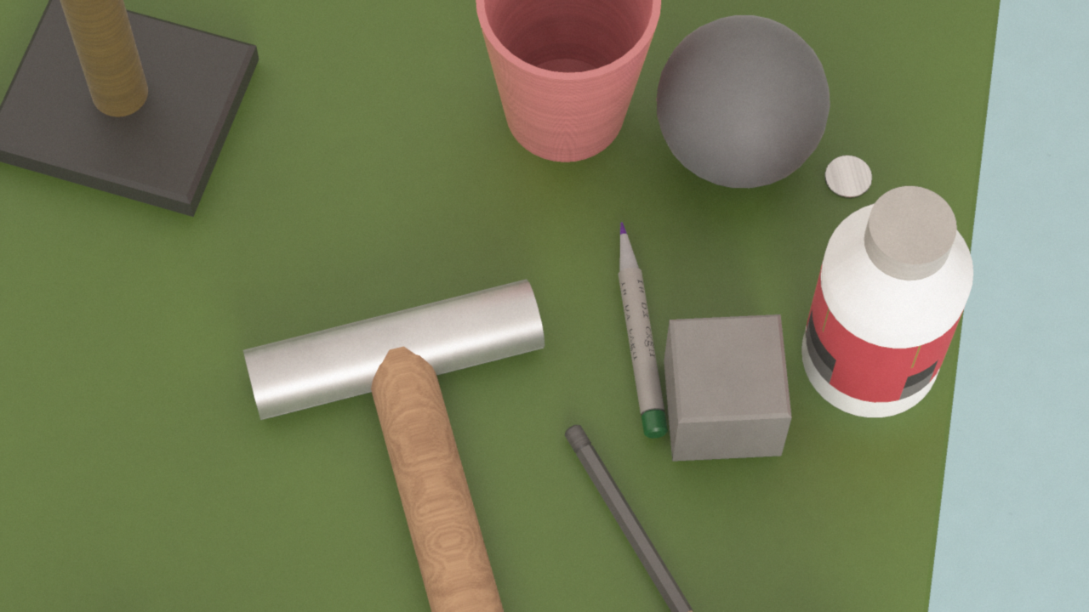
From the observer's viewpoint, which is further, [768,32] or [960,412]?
[960,412]

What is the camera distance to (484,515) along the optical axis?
0.901 m

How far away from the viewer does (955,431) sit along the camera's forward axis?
1664 mm

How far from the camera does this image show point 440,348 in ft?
2.964

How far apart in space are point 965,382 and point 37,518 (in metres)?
0.916

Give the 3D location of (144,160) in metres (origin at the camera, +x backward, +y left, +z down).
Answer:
(-0.945, 0.156, -0.057)

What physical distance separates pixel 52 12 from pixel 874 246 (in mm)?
355

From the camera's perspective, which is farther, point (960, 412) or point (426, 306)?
point (960, 412)

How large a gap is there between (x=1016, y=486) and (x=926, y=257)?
85.6 centimetres

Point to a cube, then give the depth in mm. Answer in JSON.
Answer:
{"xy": [726, 388], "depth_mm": 879}

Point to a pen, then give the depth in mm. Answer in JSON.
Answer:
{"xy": [641, 342], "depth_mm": 921}

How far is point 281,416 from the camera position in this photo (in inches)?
36.09

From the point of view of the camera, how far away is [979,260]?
171.8cm

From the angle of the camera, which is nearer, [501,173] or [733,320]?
[733,320]

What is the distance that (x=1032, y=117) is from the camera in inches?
69.54

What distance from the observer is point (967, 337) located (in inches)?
66.65

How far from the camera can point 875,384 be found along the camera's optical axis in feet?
2.919

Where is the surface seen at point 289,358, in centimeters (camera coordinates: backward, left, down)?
(-89.8, 9.4, 1.9)

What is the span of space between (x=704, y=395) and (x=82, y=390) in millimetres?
237
